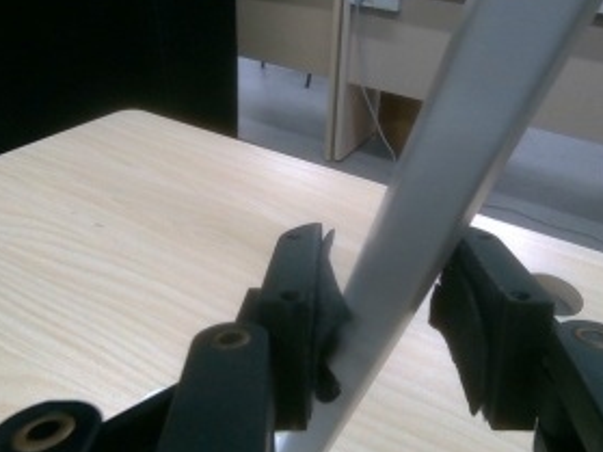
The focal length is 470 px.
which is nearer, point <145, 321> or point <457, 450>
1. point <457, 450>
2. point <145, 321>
1

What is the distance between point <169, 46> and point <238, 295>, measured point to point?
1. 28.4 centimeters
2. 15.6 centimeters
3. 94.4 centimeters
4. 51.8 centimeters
3

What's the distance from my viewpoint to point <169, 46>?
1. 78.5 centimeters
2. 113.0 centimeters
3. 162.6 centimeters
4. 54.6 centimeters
2

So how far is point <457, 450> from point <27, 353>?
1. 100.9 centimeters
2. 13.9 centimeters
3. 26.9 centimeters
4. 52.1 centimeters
3

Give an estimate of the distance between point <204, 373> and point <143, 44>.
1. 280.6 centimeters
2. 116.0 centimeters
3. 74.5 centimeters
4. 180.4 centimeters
2

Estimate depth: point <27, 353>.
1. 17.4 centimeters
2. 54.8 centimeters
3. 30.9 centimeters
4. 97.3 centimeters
3

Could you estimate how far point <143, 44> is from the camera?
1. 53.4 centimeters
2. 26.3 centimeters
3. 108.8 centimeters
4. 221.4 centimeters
3

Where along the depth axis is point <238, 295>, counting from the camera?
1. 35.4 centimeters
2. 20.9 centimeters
1

